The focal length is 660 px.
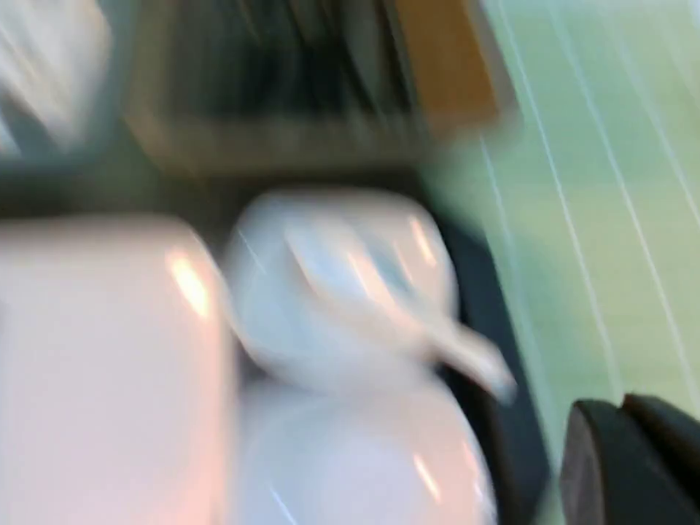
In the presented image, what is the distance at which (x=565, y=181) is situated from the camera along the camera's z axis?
0.425 meters

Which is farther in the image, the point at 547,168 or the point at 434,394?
the point at 547,168

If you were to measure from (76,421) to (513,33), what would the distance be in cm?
38.4

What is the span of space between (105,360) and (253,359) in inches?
2.88

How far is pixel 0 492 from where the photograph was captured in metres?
0.309

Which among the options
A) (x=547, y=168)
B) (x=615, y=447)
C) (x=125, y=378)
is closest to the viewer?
(x=615, y=447)

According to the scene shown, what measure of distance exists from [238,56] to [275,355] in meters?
0.201

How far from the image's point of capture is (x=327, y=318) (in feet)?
1.154

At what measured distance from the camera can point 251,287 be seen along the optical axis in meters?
0.358

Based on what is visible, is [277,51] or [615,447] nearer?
[615,447]

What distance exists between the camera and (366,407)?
340mm

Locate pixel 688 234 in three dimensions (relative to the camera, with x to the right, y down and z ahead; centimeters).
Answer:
(21.4, -1.8, 41.3)

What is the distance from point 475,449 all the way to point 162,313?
0.577 feet

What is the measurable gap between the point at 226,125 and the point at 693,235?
0.981 ft

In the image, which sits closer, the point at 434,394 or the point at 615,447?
the point at 615,447

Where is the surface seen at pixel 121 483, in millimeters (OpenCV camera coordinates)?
(-108, 104, 316)

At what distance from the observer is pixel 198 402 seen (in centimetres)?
33.5

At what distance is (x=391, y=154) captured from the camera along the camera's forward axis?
0.376 metres

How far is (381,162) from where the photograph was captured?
38.1cm

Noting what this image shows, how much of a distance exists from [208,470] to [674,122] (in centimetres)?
37.8

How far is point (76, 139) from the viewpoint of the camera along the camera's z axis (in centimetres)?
38.8

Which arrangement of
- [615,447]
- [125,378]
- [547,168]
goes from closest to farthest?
1. [615,447]
2. [125,378]
3. [547,168]

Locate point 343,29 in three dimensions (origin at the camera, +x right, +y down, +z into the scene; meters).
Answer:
(-0.004, -0.155, 0.445)
